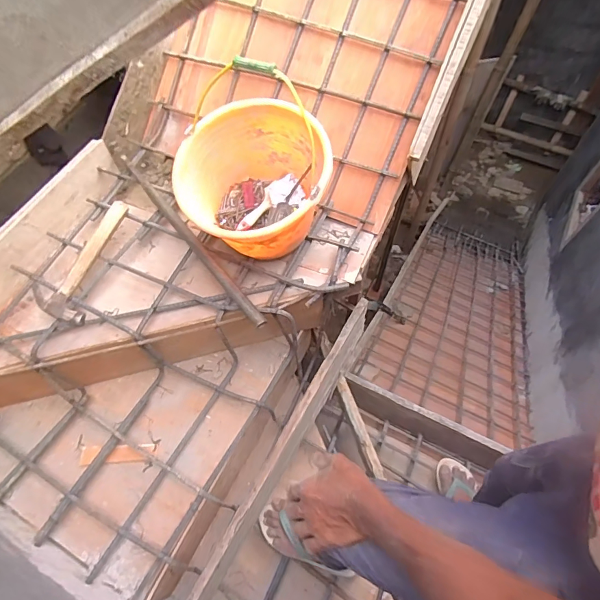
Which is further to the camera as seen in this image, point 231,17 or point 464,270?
point 464,270

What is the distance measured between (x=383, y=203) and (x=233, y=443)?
0.659 m

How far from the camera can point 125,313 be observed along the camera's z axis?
90.9 cm

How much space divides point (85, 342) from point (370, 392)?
0.812 meters

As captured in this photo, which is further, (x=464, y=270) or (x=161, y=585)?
(x=464, y=270)

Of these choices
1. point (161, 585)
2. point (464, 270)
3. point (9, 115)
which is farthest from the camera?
point (464, 270)

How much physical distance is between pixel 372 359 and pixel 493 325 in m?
0.915

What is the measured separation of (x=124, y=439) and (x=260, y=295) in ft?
1.479

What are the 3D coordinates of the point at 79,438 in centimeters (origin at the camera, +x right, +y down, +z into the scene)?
(-52.0, 32.7, 98.2)

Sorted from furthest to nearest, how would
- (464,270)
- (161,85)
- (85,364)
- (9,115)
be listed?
1. (464,270)
2. (161,85)
3. (85,364)
4. (9,115)

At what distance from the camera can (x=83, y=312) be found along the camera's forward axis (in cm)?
88.3

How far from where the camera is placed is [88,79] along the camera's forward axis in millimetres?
553

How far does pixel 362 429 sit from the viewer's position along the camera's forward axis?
1.079 m

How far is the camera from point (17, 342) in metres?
0.882

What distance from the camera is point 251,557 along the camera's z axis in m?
1.008

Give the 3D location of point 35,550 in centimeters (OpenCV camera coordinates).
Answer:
(-52.0, 49.2, 81.8)

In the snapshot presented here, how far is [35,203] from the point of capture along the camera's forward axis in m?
0.938

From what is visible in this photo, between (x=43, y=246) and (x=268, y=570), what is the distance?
93.7 cm

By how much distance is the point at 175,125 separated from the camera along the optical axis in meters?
1.113

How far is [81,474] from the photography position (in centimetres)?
93.7

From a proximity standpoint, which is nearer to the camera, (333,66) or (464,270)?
(333,66)

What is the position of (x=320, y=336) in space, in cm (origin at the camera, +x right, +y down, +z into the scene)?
(5.9, 10.3, 117.3)

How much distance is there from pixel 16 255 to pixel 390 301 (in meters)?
1.692
